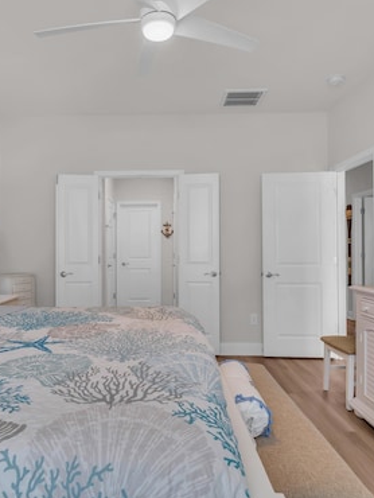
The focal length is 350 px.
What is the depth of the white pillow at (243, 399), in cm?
135.9
